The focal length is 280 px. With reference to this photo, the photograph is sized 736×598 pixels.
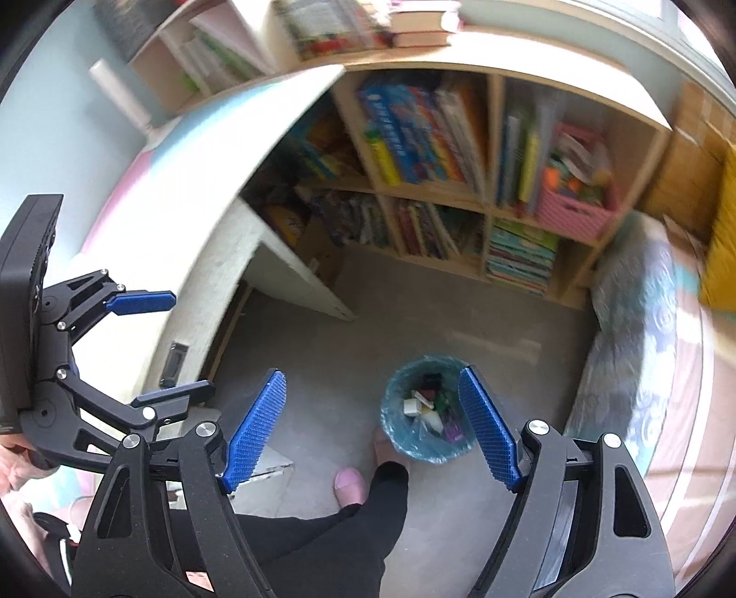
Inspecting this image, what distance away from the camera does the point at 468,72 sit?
0.394 metres

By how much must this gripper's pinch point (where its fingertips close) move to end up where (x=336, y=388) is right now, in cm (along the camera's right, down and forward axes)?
(-11.9, 26.1, 79.1)

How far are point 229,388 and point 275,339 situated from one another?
0.294 metres

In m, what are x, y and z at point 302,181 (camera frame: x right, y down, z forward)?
(-0.205, -0.356, 0.777)

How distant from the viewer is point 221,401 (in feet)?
3.249

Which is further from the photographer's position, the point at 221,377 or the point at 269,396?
the point at 221,377

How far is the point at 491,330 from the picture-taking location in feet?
2.829

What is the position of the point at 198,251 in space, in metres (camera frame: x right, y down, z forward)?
(-0.183, -0.052, 0.257)

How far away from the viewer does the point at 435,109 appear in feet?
1.432

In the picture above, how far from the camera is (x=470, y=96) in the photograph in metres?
0.396

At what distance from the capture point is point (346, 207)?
88.2 centimetres

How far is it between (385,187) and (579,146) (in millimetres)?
518

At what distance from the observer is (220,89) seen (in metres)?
0.483

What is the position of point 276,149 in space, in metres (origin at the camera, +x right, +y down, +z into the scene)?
(-0.263, -0.416, 0.671)

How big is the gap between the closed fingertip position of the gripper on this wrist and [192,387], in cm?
10.4

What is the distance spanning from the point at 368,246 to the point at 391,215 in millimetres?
277

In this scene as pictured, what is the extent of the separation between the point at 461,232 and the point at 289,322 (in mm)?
716

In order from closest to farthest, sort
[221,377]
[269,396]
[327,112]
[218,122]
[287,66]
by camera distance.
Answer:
[269,396] → [218,122] → [287,66] → [327,112] → [221,377]

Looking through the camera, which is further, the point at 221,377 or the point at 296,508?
the point at 221,377

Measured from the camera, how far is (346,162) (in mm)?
693

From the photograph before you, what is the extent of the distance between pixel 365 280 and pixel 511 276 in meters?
0.512

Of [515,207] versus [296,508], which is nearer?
[515,207]

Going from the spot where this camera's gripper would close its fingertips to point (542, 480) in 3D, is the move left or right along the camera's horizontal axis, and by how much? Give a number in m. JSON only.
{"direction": "right", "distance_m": 0.041}

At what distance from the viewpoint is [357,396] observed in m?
0.893

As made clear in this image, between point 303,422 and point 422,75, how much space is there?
106.2 cm

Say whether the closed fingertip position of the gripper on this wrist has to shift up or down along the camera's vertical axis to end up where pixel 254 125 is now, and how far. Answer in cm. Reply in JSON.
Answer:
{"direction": "up", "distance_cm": 27.9}

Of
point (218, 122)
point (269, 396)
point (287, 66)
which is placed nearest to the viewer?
point (269, 396)
